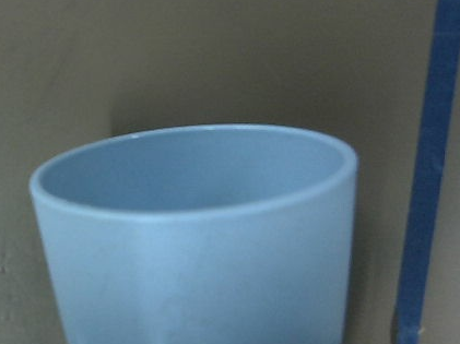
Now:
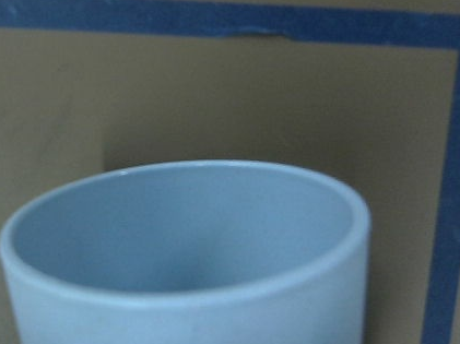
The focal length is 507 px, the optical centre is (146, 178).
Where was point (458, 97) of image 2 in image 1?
[438, 34]
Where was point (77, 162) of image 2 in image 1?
[82, 94]
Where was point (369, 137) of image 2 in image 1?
[355, 71]
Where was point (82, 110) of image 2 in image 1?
[87, 45]
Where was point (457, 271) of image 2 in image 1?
[436, 199]
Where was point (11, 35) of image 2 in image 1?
out of view
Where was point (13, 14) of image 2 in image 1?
out of view
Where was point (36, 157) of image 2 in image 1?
[44, 90]
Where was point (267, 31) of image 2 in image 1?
out of view
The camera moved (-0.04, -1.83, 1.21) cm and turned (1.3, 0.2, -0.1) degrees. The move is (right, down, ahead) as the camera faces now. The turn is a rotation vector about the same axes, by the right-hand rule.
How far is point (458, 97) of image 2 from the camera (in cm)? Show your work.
Match in image 1: (438, 34)
Lens distortion: small
With the camera's turn undone = (438, 34) rotated by (-1.3, -0.2, 0.1) degrees = (434, 47)
Parallax in y = 47 - 97 = -50 px
Pixels from centre = 47 - 178 = -131 px
Depth = (focal length · move down - pixels from centre · move ahead) / parallax = (507 · (-1.83) - (-131) · 1.21) / (-50) = (-927.81 - (-158.51)) / (-50) = -769.3 / (-50) = 15.4 cm
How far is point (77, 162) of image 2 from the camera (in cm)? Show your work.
Match in image 1: (82, 94)
Lens distortion: small
With the camera's turn undone = (82, 94) rotated by (-1.3, -0.2, 0.1) degrees = (81, 106)
Parallax in y = 106 - 162 = -56 px
Pixels from centre = 106 - 178 = -72 px
Depth = (focal length · move down - pixels from centre · move ahead) / parallax = (507 · (-1.83) - (-72) · 1.21) / (-56) = (-927.81 - (-87.12)) / (-56) = -840.69 / (-56) = 15.0 cm
